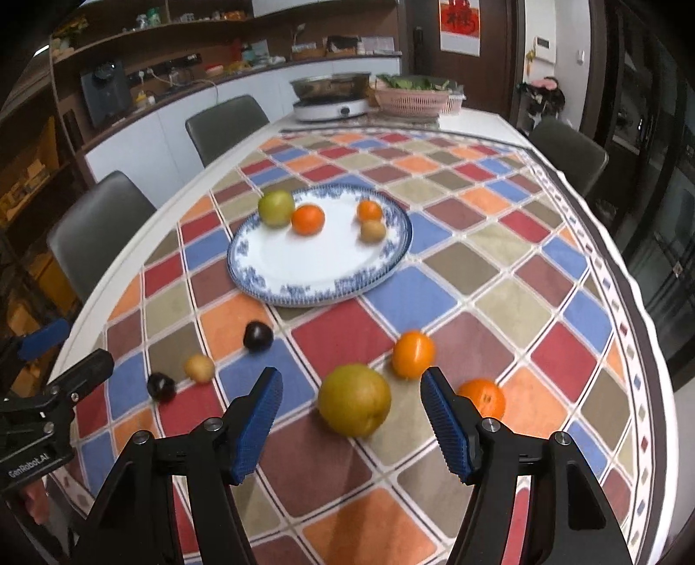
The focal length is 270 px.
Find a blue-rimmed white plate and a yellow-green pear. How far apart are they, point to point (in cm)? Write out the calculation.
Blue-rimmed white plate: at (304, 291), depth ~ 24.7 cm
Yellow-green pear: at (354, 400), depth ~ 14.9 cm
Gap in the image plane ~ 8.0 cm
Depth gap = 24.7 - 14.9 = 9.8 cm
Total distance = sqrt(gap in the image plane**2 + depth gap**2) = sqrt(8.0**2 + 9.8**2) = 12.7 cm
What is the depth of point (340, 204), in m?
0.348
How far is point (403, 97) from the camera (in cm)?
55.4
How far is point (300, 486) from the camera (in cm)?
15.1
